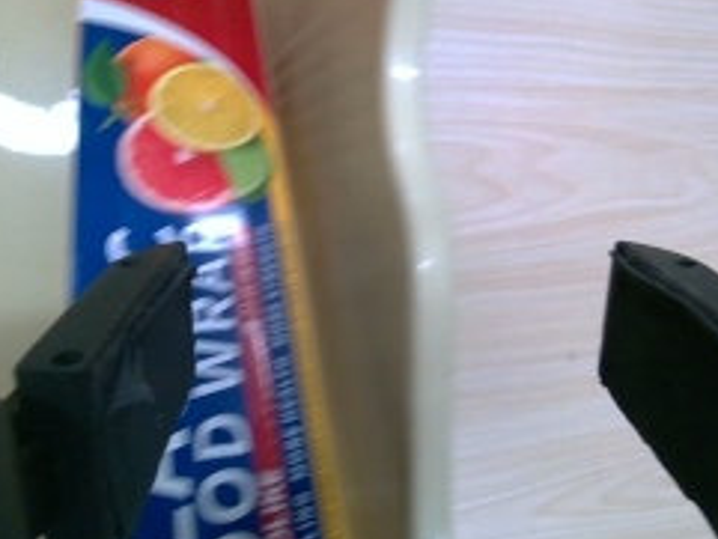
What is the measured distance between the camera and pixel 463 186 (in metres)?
0.316

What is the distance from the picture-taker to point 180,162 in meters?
0.158

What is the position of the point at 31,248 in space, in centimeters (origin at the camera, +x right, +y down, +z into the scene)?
(-13.0, -0.8, 25.1)

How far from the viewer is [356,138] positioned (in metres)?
0.162

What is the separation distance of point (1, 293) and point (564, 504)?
0.964ft

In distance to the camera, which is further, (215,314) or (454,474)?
(454,474)

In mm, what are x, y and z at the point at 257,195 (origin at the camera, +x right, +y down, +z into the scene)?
(-25, -19, 160)

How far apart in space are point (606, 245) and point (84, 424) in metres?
0.325

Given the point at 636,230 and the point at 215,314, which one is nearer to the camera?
the point at 215,314

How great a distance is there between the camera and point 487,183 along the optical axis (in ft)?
1.051

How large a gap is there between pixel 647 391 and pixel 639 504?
0.320m

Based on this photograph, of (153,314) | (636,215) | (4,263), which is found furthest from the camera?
(636,215)

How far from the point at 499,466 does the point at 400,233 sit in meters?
0.230

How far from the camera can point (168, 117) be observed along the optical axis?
6.37 inches

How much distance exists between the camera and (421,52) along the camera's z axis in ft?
0.500

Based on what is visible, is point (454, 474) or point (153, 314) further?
point (454, 474)

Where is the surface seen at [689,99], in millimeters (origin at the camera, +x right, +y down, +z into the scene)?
(183, -95, 361)

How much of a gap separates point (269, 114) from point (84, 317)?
0.345 feet

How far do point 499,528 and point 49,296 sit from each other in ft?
0.804

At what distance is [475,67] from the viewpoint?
1.025 feet

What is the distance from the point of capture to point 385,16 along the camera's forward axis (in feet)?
0.488

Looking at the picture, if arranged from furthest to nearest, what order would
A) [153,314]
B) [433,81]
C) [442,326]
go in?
1. [433,81]
2. [442,326]
3. [153,314]

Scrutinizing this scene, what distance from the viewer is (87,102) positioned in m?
0.159
